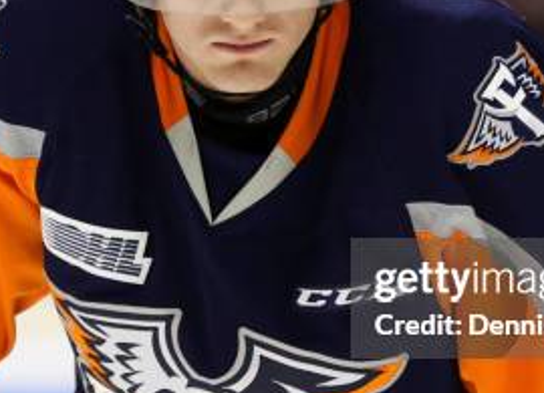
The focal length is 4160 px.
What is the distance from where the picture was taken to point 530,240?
4.33 meters

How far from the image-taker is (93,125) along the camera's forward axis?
14.8 ft

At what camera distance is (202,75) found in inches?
173

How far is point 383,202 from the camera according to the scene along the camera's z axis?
4.40 meters

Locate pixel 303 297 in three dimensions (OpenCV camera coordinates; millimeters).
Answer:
(34, 109, 4498)

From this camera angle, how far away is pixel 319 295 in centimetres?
450

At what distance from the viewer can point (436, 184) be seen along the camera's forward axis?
4.34 meters

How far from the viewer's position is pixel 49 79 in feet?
14.9

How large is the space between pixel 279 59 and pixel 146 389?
0.54m

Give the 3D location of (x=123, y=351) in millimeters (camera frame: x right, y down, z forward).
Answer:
(-167, 175, 4689)

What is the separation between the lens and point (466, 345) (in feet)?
14.7

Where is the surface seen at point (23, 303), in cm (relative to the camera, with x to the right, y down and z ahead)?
(-30, 13, 501)

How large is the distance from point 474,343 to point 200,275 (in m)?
0.32

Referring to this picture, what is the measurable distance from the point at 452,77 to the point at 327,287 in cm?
30

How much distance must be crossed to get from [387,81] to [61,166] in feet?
1.32

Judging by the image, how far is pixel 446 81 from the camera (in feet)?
14.2

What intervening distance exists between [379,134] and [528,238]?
197 millimetres

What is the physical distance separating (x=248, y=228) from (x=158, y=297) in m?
0.17
